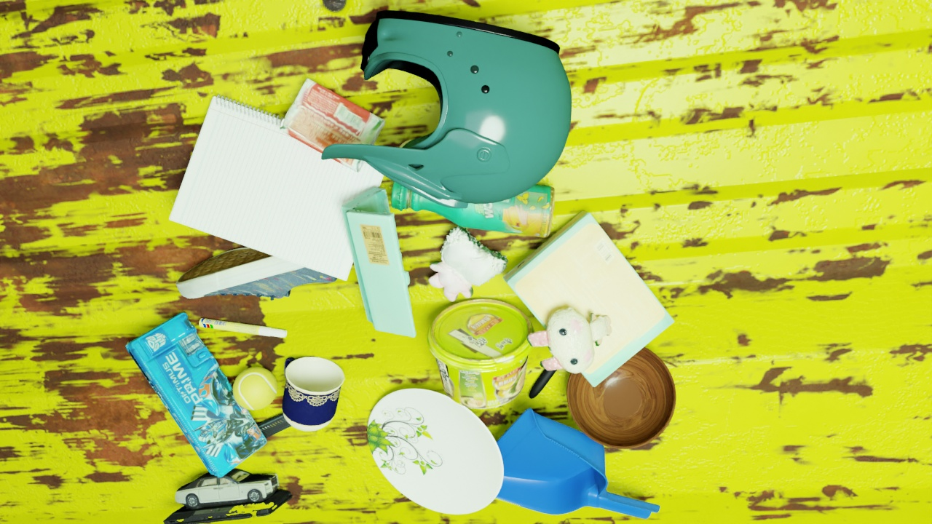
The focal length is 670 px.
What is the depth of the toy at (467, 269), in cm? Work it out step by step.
Edges: (482, 244), (445, 297)
True size ≈ 8.9 cm
Size in the image = √((482 - 445)² + (297 - 244)²) = 65 px
Depth = focal length × true size / size in the image = 670 × 8.9 / 65 = 91.7 cm
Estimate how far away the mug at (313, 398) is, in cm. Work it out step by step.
Edges: (313, 356), (313, 431)
True size ≈ 11.3 cm
Size in the image = 431 - 356 = 75 px
Depth = focal length × true size / size in the image = 670 × 11.3 / 75 = 100.9 cm
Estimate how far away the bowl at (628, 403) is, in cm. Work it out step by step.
Edges: (573, 419), (674, 382)
True size ≈ 15.3 cm
Size in the image = √((674 - 573)² + (419 - 382)²) = 108 px
Depth = focal length × true size / size in the image = 670 × 15.3 / 108 = 94.9 cm
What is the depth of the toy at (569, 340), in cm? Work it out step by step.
Edges: (528, 335), (608, 334)
True size ≈ 10.3 cm
Size in the image = √((608 - 528)² + (335 - 334)²) = 80 px
Depth = focal length × true size / size in the image = 670 × 10.3 / 80 = 86.3 cm
